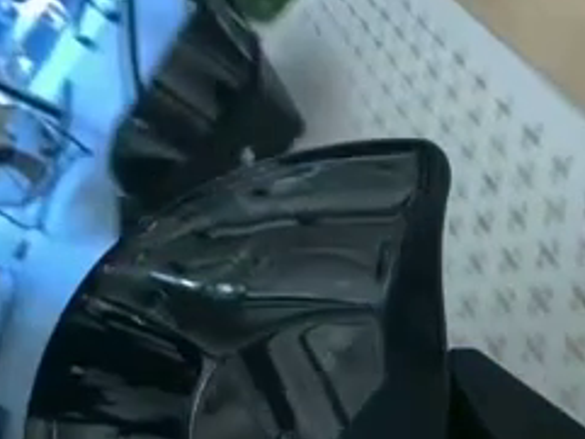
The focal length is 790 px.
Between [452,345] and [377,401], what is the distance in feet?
0.36

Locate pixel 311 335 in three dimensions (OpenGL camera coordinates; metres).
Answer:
(0.004, -0.020, -0.135)

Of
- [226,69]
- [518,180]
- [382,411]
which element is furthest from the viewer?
[226,69]

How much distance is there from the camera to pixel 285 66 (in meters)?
0.34

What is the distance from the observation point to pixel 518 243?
18.5 centimetres

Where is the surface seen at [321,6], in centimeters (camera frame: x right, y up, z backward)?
(1.3, 8.9, -33.2)

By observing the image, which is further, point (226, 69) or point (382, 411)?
point (226, 69)

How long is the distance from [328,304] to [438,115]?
115 millimetres

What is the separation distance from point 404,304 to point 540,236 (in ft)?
0.23

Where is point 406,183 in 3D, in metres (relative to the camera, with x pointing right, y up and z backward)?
(0.020, 0.006, -0.137)

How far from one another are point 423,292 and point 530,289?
0.06 m

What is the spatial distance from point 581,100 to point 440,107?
0.18 meters

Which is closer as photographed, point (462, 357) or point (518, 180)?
point (462, 357)

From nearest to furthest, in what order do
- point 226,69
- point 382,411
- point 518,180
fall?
point 382,411 < point 518,180 < point 226,69

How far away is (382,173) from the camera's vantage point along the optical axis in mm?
142

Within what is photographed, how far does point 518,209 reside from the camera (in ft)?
0.62

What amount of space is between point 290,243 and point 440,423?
0.07 m

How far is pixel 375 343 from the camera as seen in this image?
0.406 ft

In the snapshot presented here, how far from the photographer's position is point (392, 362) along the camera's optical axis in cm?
11.9

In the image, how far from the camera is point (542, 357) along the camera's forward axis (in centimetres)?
16.6

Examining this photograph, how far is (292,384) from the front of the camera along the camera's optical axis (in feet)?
0.44

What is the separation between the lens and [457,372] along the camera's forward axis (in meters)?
0.10
